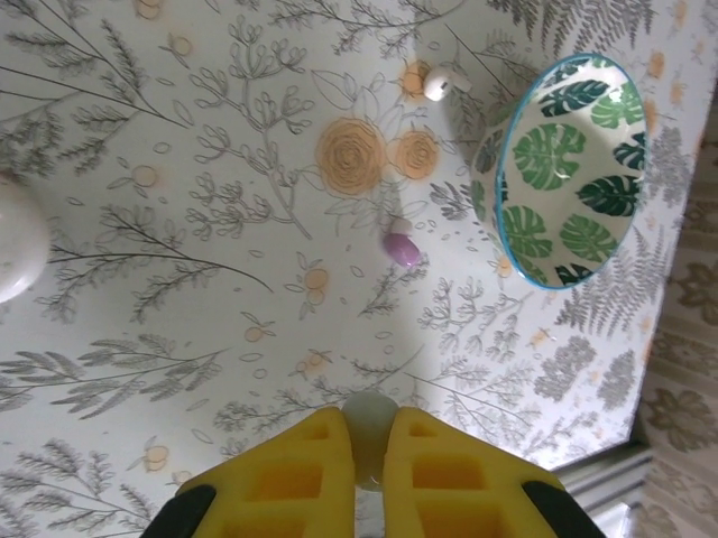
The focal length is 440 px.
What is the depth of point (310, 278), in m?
0.230
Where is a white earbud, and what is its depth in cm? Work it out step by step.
Location: (442, 79)
Endpoints: (440, 66), (449, 92)
Apparent size = √((449 − 440)² + (92 − 66)²) = 28 px
True size ≈ 1.4 cm
Depth = focal length × true size / apparent size = 440 × 1.4 / 28 = 22.0 cm
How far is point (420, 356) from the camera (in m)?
0.281
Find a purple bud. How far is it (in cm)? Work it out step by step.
Location: (405, 252)
Endpoints: (389, 234), (414, 263)
Apparent size = √((414 − 389)² + (263 − 234)²) = 38 px
True size ≈ 2.1 cm
Depth = focal length × true size / apparent size = 440 × 2.1 / 38 = 24.3 cm
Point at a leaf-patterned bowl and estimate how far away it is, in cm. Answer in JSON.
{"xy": [557, 167], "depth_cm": 28.1}
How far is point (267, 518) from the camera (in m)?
0.058
